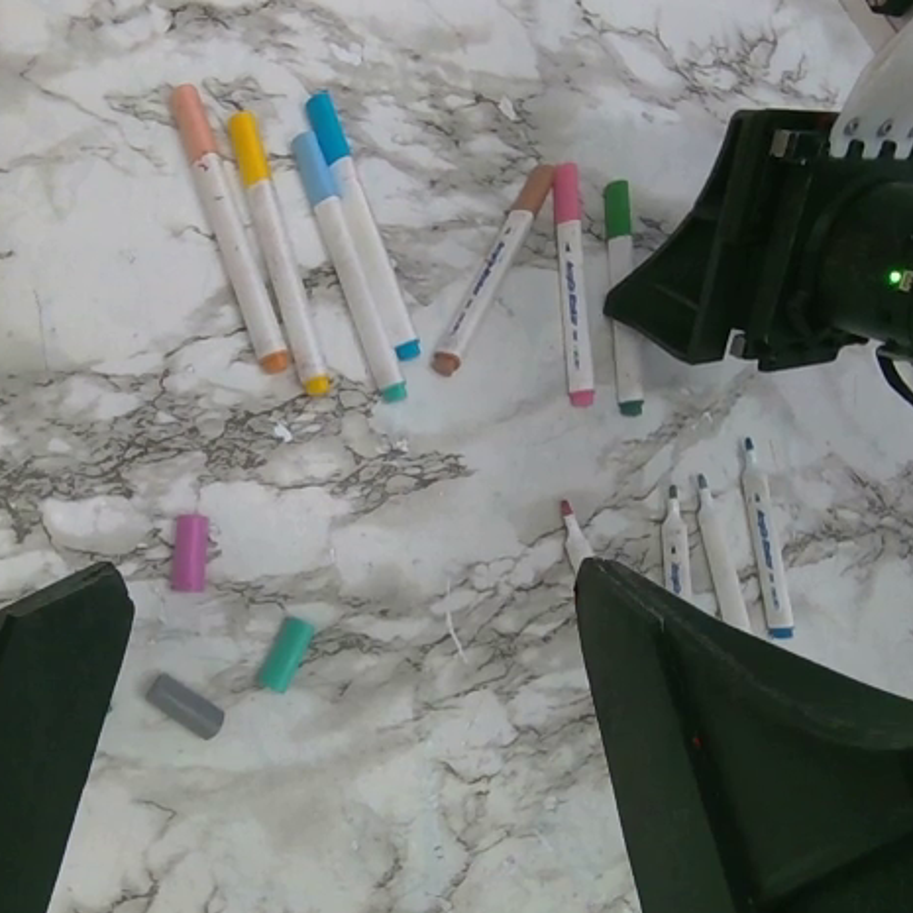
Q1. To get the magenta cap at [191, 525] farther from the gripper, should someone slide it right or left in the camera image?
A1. left

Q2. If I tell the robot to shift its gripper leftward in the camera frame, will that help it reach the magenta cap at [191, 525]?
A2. yes

